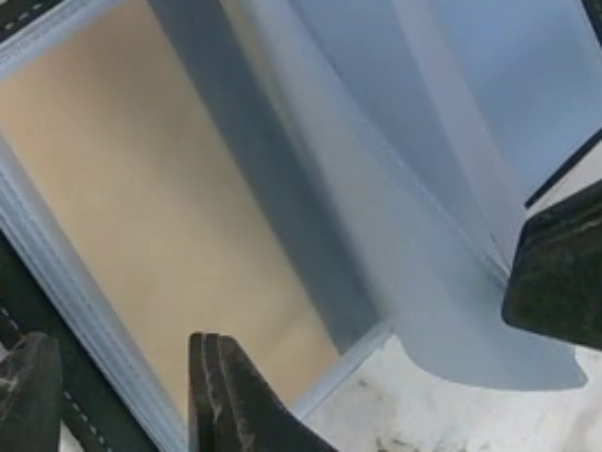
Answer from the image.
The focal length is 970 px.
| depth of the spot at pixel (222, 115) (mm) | 180 |
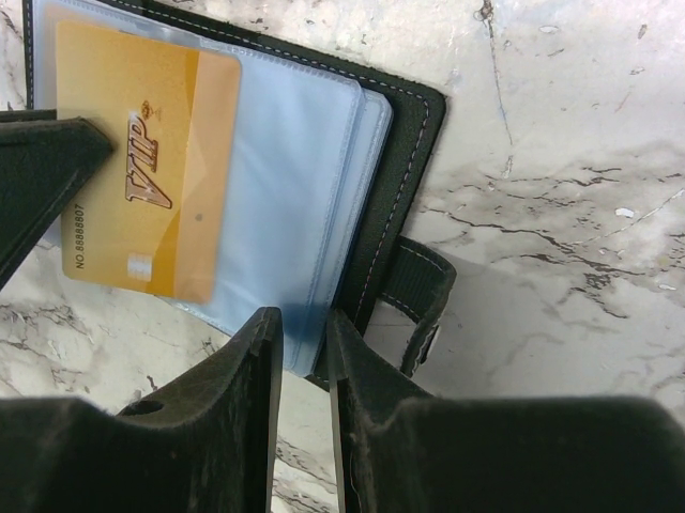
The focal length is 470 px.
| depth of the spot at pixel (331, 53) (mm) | 128 |
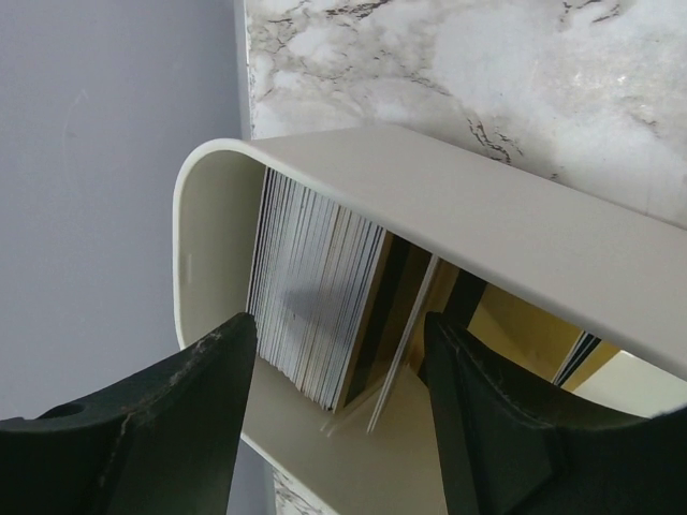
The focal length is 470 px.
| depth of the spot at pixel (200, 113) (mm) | 255 |
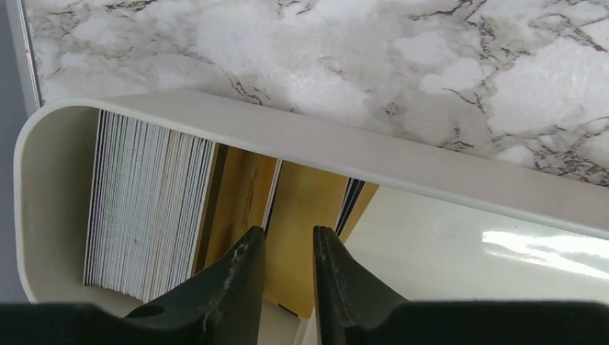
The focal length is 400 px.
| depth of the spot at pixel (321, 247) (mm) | 119 |
